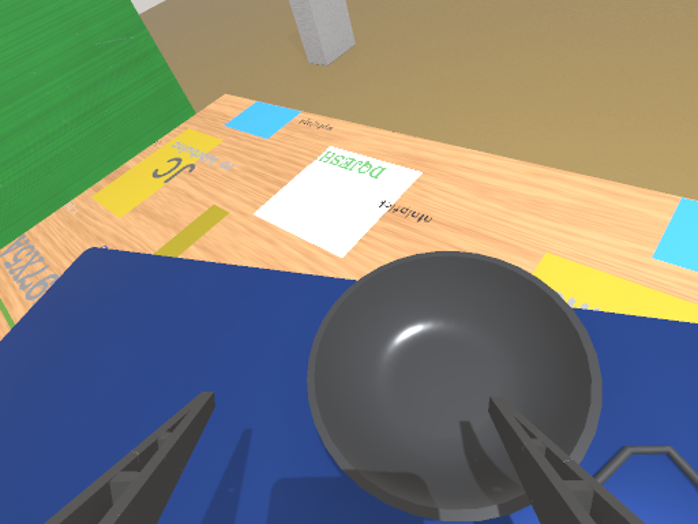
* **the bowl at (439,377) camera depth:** 169 mm
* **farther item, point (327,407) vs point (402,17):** Point (402,17)
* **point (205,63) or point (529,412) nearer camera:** Point (529,412)
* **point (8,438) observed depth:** 210 mm
